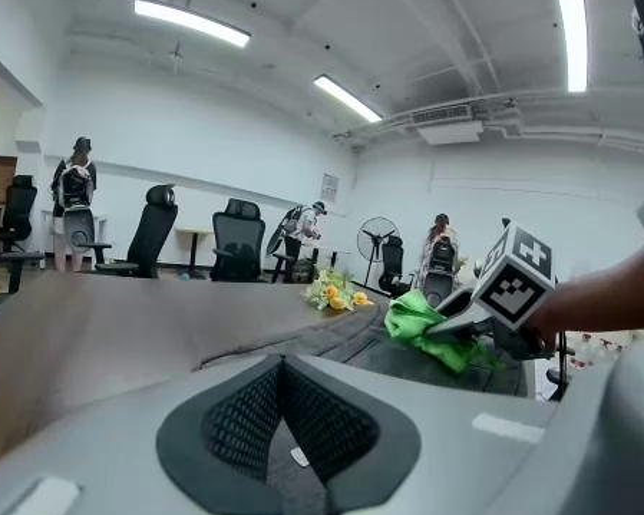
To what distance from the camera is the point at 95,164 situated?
5.808 ft

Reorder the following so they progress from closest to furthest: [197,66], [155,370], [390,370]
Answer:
[155,370] < [390,370] < [197,66]

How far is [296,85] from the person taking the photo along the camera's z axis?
2.864 meters

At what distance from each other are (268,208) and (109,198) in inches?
99.91

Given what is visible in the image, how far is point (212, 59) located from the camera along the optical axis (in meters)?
2.097

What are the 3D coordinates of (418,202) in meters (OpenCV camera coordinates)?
(1.748, -0.963, 3.800)

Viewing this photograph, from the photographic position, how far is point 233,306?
19.52 inches

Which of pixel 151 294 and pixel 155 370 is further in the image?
pixel 151 294

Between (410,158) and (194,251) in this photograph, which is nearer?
(194,251)

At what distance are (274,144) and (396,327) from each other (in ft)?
12.592

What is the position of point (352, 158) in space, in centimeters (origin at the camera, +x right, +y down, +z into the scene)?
(73.0, -222.8, 470.0)

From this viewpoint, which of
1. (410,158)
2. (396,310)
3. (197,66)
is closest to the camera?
(396,310)

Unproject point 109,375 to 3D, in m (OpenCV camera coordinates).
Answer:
(-0.254, 0.152, 0.170)

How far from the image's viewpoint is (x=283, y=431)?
0.554ft

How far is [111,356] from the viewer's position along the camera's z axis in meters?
0.198

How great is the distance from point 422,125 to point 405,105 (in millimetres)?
563

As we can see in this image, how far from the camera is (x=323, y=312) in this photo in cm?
62.0

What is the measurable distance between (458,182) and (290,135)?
3.001m

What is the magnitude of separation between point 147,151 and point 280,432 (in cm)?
348.5

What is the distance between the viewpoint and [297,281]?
382.9cm

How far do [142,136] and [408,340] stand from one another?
11.699 feet

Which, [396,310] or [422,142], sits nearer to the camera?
[396,310]

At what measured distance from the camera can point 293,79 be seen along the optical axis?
2.731m
